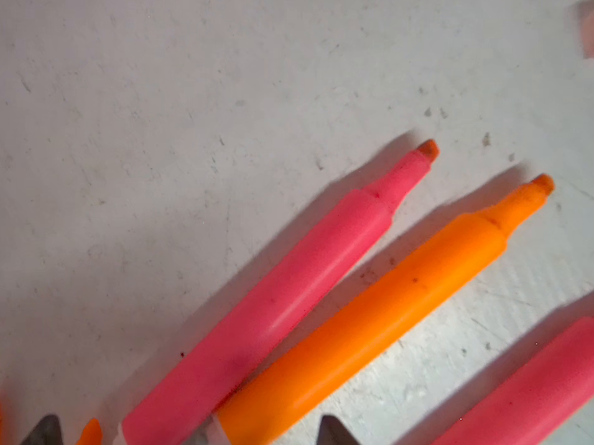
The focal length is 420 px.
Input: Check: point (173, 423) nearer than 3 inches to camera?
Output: No
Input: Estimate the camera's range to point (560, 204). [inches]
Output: ~6.1 inches
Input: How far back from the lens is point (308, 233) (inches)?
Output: ~5.0 inches
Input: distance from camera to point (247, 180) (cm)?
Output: ~12.7 centimetres
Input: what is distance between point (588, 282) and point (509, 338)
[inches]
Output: ~1.2 inches
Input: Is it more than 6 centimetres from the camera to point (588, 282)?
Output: Yes
